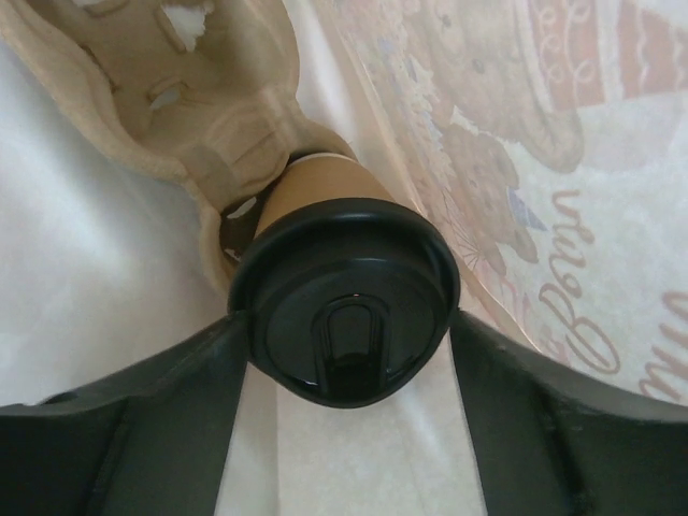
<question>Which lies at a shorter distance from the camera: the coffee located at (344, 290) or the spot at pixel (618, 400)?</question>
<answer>The spot at pixel (618, 400), by the look of it.</answer>
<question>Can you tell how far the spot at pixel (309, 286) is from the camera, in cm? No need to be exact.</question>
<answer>Approximately 13cm.</answer>
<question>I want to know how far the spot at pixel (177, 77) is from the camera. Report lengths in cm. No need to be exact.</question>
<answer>Looks like 19cm.</answer>
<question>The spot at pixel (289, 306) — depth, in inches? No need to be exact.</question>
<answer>I'd say 5in.</answer>
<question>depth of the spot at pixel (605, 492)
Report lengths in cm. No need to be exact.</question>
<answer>6cm or so.</answer>
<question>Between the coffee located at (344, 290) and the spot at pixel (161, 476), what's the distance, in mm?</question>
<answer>Estimated: 69mm.</answer>
